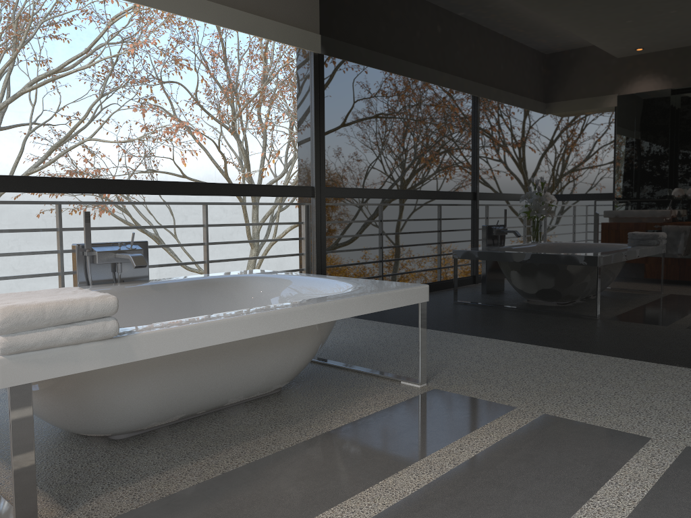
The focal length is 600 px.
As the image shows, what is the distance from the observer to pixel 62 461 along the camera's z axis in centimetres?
210

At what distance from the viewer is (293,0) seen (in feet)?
15.5

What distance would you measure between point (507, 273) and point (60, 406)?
2.81 meters

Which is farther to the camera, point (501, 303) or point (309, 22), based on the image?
point (309, 22)

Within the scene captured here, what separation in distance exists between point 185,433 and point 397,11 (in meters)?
3.40

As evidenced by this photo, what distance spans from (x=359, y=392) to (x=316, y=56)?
10.2 ft

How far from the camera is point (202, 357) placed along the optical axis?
2263mm

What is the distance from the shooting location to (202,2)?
13.5ft

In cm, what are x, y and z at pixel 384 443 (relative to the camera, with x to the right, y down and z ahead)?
(15, 71, 224)

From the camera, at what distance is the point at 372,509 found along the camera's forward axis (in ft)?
5.73

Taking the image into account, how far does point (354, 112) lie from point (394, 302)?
242 centimetres

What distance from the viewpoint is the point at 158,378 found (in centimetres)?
216

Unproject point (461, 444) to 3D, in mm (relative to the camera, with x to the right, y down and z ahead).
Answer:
(431, 713, 2230)

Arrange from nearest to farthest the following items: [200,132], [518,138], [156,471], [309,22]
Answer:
1. [156,471]
2. [518,138]
3. [309,22]
4. [200,132]

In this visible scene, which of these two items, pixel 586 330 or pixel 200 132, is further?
pixel 200 132

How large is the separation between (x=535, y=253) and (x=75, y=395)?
2.81 meters

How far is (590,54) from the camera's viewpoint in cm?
352

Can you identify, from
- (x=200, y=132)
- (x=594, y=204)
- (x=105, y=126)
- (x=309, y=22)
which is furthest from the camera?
(x=200, y=132)

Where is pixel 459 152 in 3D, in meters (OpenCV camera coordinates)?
(0.79, -0.70, 4.15)

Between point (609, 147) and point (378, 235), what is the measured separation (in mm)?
1804

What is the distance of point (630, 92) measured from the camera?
338 cm

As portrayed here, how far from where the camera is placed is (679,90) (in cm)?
322

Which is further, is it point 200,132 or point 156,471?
point 200,132
